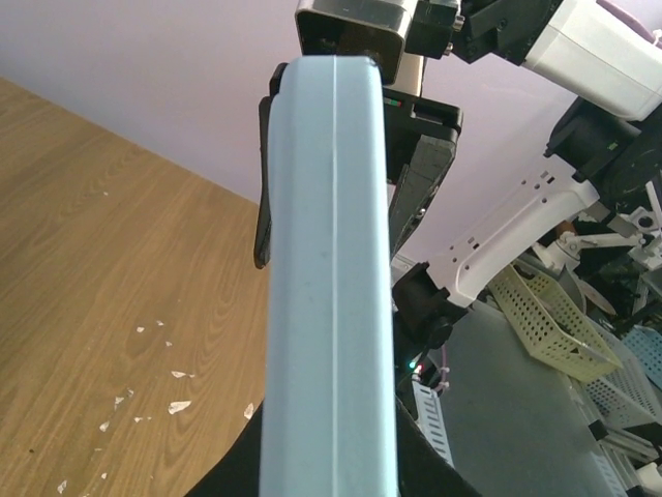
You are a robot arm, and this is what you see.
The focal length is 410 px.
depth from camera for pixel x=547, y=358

Roughly 812 millimeters.

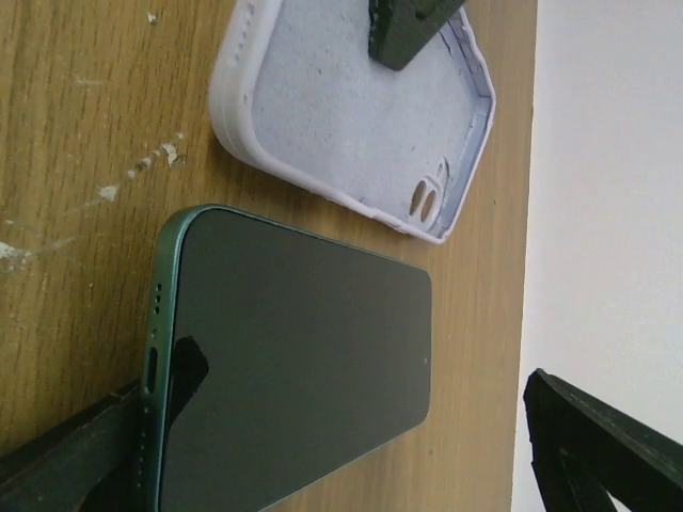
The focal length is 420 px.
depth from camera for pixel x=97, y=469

Roughly 72 millimeters.

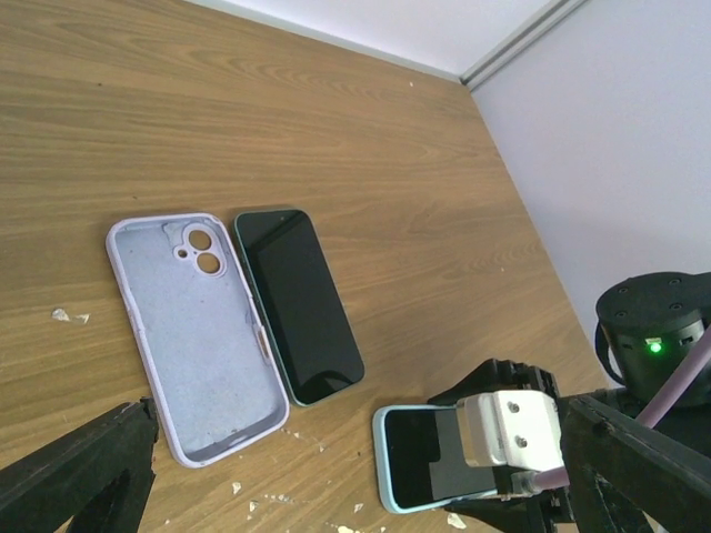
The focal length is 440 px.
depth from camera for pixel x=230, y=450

Roughly 248 millimeters.

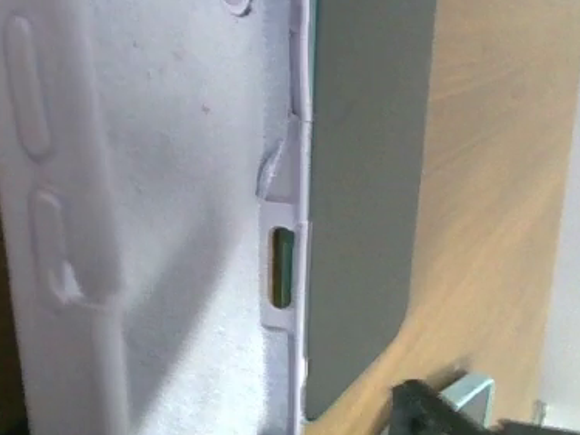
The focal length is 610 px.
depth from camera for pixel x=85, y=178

Roughly 58 millimeters.

